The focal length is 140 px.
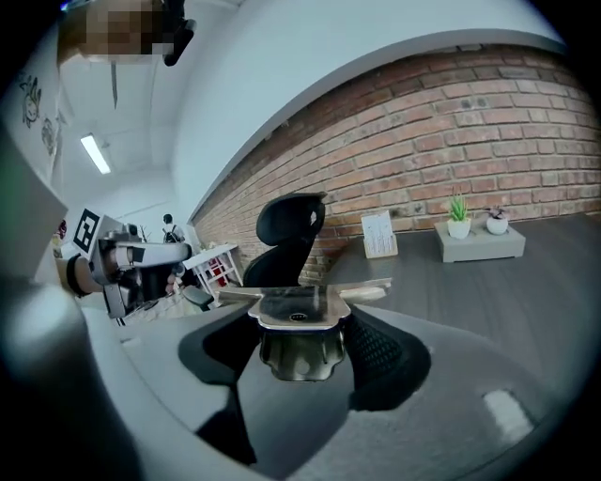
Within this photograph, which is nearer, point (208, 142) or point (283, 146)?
point (283, 146)

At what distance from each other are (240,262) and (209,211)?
2.834 feet

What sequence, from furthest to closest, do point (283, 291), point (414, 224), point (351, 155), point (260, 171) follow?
point (260, 171) > point (351, 155) > point (414, 224) > point (283, 291)

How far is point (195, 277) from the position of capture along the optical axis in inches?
98.93

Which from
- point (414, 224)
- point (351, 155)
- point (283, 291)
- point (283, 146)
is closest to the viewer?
point (283, 291)

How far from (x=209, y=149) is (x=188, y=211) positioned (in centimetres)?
179.8

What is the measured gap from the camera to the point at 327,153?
59.5 cm

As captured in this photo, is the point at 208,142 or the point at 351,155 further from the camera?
the point at 208,142

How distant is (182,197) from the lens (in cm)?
218.4

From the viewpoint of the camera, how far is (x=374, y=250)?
1.406 feet

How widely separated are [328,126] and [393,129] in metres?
0.279

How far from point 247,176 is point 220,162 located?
9.56 inches

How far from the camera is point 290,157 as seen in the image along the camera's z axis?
71.8 cm

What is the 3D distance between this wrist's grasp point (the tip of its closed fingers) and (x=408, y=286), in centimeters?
29.6

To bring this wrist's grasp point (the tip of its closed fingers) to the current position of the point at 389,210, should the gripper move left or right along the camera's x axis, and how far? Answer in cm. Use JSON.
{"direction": "right", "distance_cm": 36.9}

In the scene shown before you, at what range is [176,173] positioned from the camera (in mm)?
2094

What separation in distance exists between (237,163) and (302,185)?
593 millimetres

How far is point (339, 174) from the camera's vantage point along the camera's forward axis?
0.601 m

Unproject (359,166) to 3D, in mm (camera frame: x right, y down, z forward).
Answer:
(242, -291, 537)

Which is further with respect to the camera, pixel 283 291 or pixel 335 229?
pixel 335 229

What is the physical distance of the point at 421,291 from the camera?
0.766 ft

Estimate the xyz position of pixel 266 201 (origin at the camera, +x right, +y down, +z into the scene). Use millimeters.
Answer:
(-245, -246, 971)

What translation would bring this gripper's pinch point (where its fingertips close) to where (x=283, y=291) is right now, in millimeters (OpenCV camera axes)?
(-9, -5, 12)

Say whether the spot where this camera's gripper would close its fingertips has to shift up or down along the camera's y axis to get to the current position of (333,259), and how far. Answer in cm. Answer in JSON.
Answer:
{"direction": "down", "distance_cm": 7.9}

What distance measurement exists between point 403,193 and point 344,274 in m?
0.393

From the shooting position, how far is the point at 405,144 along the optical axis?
39.8 cm

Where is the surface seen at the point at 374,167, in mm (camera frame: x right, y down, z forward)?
(292, -275, 502)
